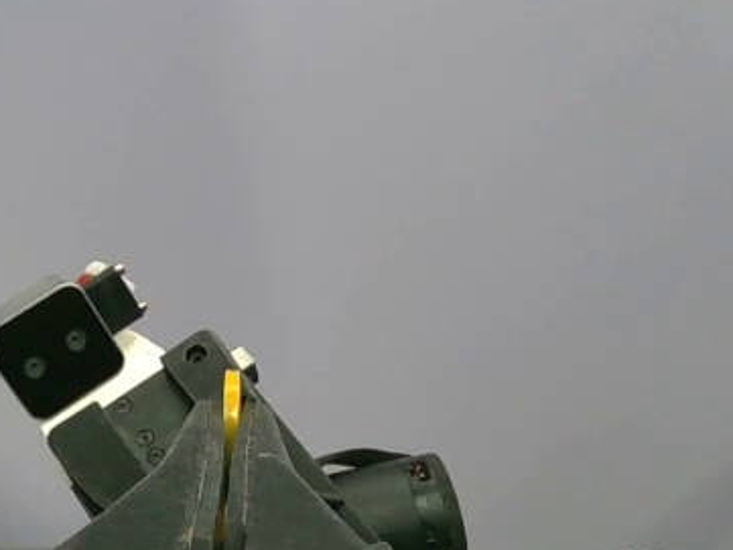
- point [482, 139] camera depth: 0.658 m
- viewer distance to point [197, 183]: 0.693 m
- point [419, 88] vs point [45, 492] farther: point [45, 492]
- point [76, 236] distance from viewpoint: 0.720 m
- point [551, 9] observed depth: 0.627 m
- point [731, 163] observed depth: 0.645 m
